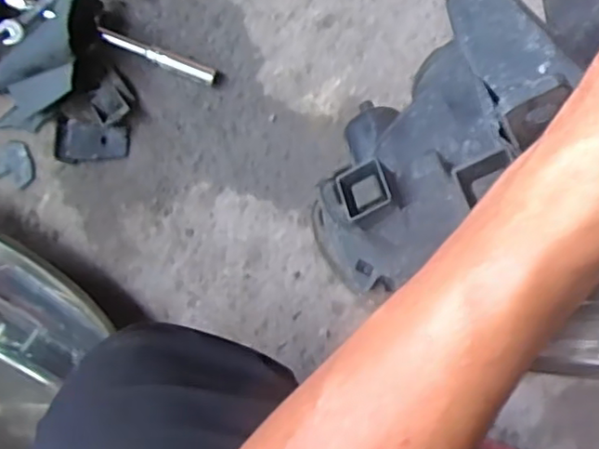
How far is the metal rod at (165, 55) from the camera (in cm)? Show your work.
Edges: (99, 34), (219, 79)
Real size ≈ 11.7 cm
Apparent size = √((219 − 99)² + (79 − 34)²) = 128 px
Focal length ≈ 620 px
Distance from the camera = focal length × real size ÷ apparent size = 620 × 11.7 ÷ 128 = 56.7 cm
